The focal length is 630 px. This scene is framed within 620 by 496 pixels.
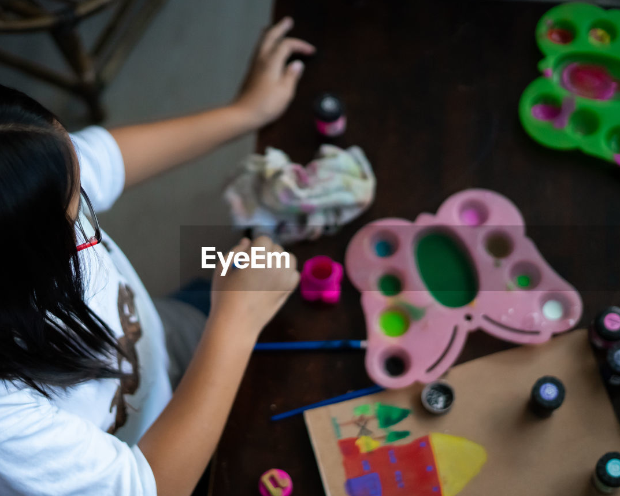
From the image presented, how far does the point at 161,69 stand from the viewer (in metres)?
1.69

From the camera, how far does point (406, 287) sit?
0.73 metres

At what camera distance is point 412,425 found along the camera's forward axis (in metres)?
0.65

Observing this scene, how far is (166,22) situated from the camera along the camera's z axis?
68.4 inches

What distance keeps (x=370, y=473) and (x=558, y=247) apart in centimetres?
34

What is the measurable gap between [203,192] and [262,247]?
0.83 m

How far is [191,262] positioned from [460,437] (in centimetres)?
79

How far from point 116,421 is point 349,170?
1.34 feet

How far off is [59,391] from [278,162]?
1.23ft

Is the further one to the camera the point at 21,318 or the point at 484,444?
the point at 484,444

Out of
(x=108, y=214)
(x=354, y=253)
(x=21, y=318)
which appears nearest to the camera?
(x=21, y=318)

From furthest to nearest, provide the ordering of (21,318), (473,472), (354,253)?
1. (354,253)
2. (473,472)
3. (21,318)

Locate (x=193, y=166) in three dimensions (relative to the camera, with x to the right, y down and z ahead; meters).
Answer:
(-0.29, -0.20, 1.57)

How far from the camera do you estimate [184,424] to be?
649 mm

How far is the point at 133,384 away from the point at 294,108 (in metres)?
0.42

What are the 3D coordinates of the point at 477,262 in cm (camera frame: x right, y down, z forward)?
(20, 2, 74)

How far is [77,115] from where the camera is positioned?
1.64 meters

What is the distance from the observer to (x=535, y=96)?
0.83m

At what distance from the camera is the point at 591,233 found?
2.46ft

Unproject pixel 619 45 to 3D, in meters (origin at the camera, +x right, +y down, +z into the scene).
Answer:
(0.40, -0.26, 0.84)

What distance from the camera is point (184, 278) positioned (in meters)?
1.32

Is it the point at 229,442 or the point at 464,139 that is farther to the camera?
the point at 464,139

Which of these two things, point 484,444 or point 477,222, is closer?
point 484,444
